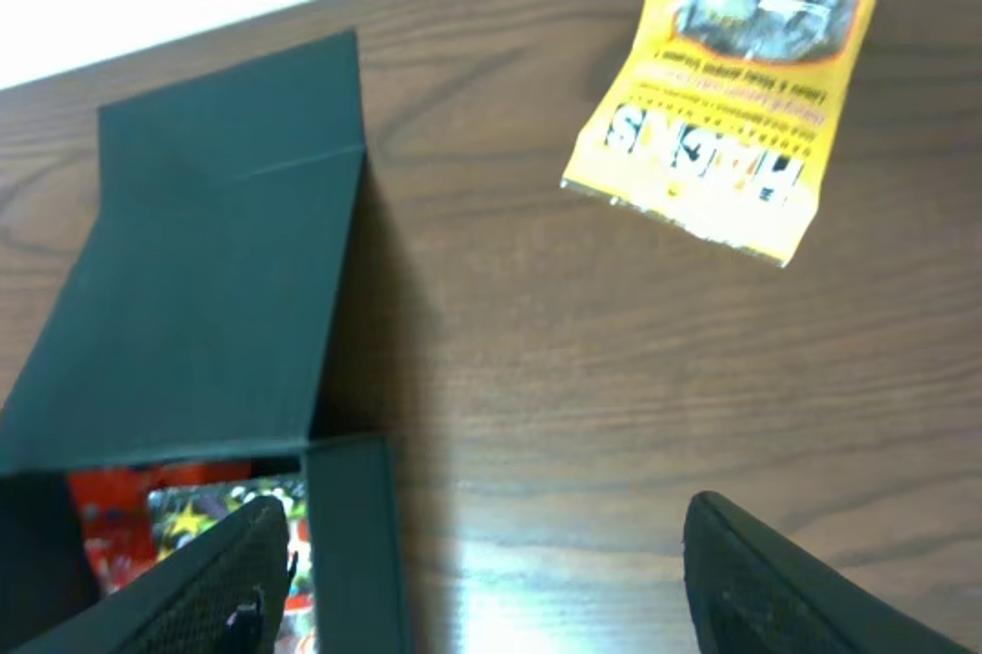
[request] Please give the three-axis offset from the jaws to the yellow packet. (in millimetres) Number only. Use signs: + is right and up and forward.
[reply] (105, 38, 212)
